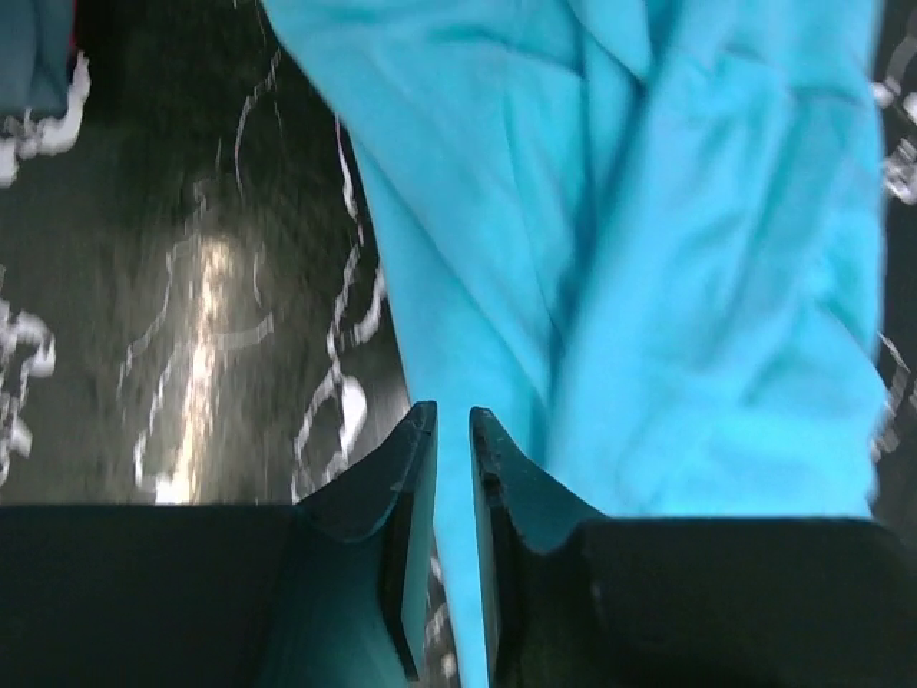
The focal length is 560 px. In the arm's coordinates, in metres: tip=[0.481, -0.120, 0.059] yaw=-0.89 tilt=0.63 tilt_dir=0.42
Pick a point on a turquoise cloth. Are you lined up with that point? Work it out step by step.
Turquoise cloth: at (625, 192)
Where the gripper would land if lowered straight down: (429, 371)
Error right in the image ≈ 0.059 m
Error up in the image ≈ 0.060 m
Image right, in the arm's axes = (cos(yaw), sin(yaw)) = (cos(-0.89), sin(-0.89)) = (0.629, -0.777)
Image up, in the arm's axes = (-sin(yaw), cos(yaw)) = (0.777, 0.629)
Move = error right × image right + error up × image up = 0.059 × (0.629, -0.777) + 0.060 × (0.777, 0.629) = (0.084, -0.008) m
Target = tip + move = (0.481, -0.120) + (0.084, -0.008) = (0.565, -0.128) m
Length of the move = √(0.084² + (-0.008)²) = 0.084 m
Lined up (within 0.02 m)? 0.084 ≥ 0.02, so no
